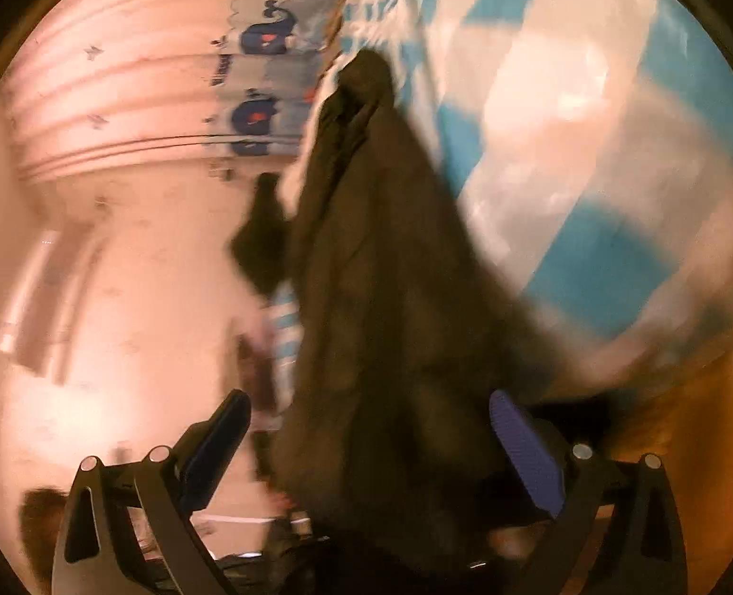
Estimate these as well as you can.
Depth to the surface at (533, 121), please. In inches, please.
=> approx. 4.0 inches
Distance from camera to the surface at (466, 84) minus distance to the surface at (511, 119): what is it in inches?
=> approx. 0.8 inches
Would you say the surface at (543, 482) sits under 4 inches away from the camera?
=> yep
